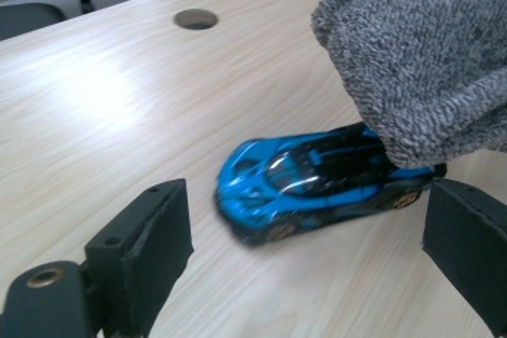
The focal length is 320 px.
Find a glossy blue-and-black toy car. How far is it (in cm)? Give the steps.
Location: (300, 182)
Edges: (317, 133), (340, 221)
Apparent size = sqrt((340 - 317)^2 + (221 - 133)^2) = 91 px
Real size ≈ 6.0 cm
Depth = focal length * real size / apparent size = 320 * 6.0 / 91 = 21.1 cm
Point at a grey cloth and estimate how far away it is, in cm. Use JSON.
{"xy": [451, 101], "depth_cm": 14.5}
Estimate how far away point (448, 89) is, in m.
0.150
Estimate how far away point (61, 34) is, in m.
0.314
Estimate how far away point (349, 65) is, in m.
0.154
